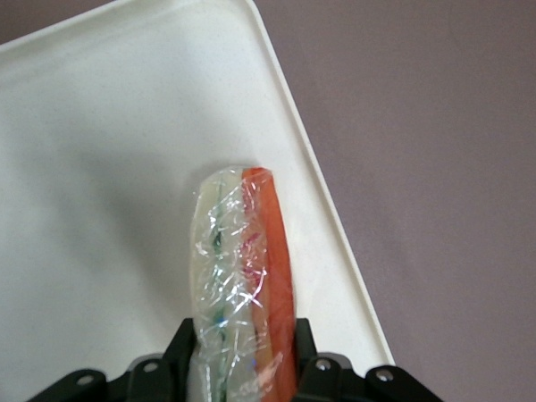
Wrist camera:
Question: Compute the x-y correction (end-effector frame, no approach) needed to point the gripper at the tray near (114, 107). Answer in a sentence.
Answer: The planar move that aligns the end effector with the tray is 8.2 cm left and 11.0 cm up.

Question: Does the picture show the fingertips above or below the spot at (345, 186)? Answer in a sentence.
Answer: In the picture, the fingertips are below the spot at (345, 186).

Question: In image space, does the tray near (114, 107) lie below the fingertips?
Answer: No.

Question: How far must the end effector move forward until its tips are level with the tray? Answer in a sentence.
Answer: Along where the gripper points, the separation between its tips and the tray is 6.1 cm.

